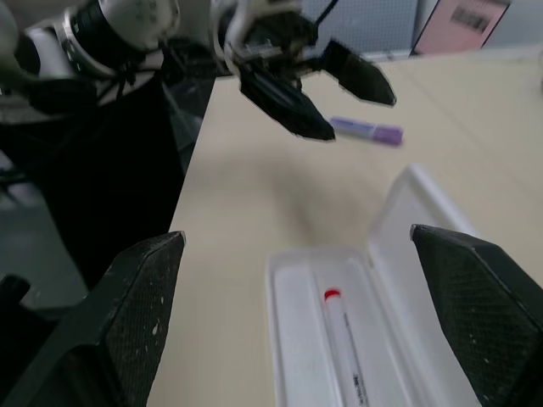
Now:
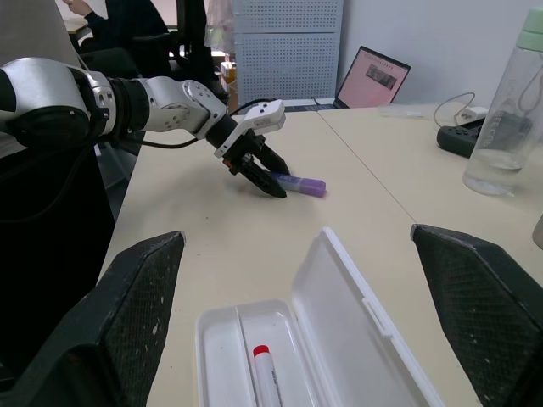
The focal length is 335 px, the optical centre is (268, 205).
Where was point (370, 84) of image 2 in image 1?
[456, 28]
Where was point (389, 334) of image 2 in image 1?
hidden
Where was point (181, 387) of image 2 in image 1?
[253, 321]
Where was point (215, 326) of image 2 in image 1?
[286, 268]
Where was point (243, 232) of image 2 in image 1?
[314, 181]
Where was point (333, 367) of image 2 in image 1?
[413, 314]
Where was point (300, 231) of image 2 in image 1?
[374, 180]
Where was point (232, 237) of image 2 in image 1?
[301, 186]
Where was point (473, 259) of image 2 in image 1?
on the gripper
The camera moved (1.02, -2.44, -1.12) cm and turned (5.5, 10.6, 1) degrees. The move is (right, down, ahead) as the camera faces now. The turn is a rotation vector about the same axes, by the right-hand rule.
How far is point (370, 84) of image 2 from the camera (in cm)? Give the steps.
In image 1: (456, 28)
Lens distortion: small
Corrected for the turn = (456, 28) rotated by (-5.5, -10.6, -1) degrees = (373, 77)
Disparity in y = 77 - 84 = -7 px, too small to triangulate
Depth: about 113.0 cm
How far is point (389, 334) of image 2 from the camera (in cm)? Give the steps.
In image 1: hidden, so can't triangulate
Depth: about 18.7 cm
